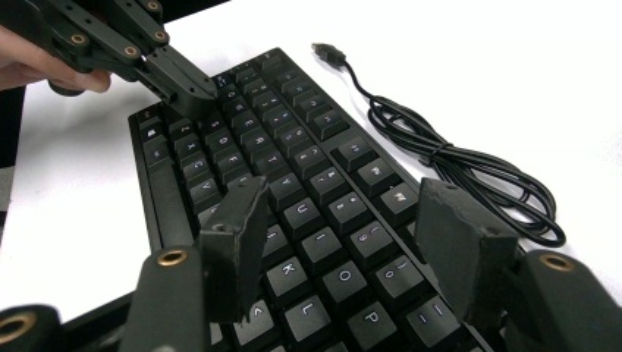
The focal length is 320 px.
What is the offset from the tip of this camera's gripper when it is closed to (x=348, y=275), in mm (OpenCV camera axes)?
(6, 33, 14)

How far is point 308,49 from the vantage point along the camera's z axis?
284mm

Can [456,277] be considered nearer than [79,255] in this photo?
Yes

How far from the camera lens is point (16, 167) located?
0.796 feet

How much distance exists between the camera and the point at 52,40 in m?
0.161

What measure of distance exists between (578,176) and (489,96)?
74mm

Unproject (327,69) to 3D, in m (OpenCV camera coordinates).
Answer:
(0.014, -0.086, 0.259)

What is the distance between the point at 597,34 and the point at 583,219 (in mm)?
171

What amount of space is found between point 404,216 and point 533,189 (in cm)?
6.4

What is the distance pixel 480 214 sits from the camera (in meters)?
0.075

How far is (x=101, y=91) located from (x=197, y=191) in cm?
9.5

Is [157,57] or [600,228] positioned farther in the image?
[157,57]

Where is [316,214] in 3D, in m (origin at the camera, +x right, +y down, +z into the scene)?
(0.003, 0.018, 0.147)

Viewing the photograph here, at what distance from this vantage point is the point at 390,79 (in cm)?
23.6

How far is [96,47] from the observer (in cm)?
16.5

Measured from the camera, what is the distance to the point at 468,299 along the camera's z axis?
7.1 centimetres

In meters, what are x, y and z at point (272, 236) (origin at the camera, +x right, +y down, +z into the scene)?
(-0.017, 0.027, 0.144)

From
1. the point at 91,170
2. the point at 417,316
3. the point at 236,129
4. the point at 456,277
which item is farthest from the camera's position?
the point at 91,170

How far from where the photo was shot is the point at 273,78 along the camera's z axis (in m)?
0.230

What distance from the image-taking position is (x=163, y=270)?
60 millimetres

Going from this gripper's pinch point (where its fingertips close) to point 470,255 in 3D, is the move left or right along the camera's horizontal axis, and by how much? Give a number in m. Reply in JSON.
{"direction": "right", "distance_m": 0.027}

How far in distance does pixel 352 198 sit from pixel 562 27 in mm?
235

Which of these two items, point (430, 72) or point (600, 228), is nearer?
point (600, 228)

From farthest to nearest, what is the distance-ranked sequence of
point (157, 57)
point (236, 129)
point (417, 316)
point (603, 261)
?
point (236, 129) > point (157, 57) > point (603, 261) > point (417, 316)

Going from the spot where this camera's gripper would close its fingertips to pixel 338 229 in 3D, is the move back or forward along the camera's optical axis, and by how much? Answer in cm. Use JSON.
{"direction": "forward", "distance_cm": 3.1}

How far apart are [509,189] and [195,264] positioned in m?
0.156

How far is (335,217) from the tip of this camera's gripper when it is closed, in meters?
0.034
